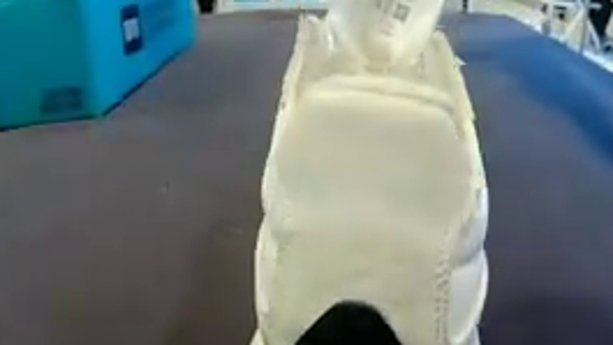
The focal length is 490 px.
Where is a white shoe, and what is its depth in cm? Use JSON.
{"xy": [373, 177], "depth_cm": 11.0}
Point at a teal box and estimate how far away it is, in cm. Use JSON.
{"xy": [63, 49], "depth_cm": 39.2}
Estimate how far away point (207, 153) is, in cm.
35.9
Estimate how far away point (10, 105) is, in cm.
41.7
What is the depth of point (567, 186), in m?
0.32
